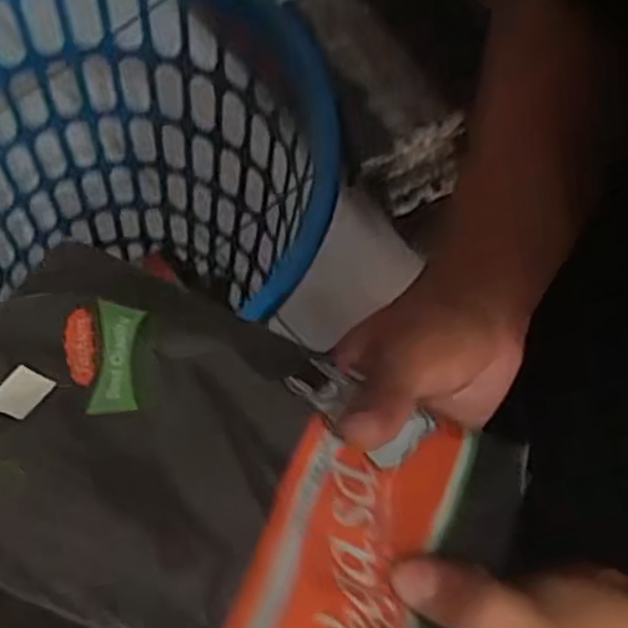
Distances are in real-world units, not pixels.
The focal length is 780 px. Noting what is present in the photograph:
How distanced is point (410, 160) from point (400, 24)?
0.29 metres

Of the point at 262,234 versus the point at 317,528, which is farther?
the point at 262,234

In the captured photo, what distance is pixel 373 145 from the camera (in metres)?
1.12

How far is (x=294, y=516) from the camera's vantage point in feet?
0.94

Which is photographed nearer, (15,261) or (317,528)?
(317,528)

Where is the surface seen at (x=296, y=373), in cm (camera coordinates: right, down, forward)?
(-0.8, 2.7, 33.0)

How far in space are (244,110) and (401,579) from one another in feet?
2.04

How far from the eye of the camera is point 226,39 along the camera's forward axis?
814 millimetres

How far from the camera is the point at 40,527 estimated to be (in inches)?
9.98

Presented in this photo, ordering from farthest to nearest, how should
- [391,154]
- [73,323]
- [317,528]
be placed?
[391,154] > [73,323] > [317,528]

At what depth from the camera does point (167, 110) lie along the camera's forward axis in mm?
882

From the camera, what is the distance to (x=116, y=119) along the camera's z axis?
89.4cm

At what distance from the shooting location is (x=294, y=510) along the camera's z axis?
0.943ft

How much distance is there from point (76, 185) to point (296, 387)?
70.8cm

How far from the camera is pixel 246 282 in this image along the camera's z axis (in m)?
1.04

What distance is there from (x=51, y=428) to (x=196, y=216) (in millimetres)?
757

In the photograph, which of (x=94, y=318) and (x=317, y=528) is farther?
(x=94, y=318)

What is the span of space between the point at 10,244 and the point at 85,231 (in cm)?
10.2

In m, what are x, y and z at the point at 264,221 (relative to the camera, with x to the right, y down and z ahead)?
(-0.060, -0.097, 0.927)

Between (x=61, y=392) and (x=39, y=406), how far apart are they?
0.54 inches

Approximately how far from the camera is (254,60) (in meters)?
0.81

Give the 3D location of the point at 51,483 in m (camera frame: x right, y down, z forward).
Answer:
(-0.092, 0.060, 0.261)

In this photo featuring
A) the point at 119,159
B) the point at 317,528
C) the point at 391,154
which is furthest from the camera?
the point at 391,154
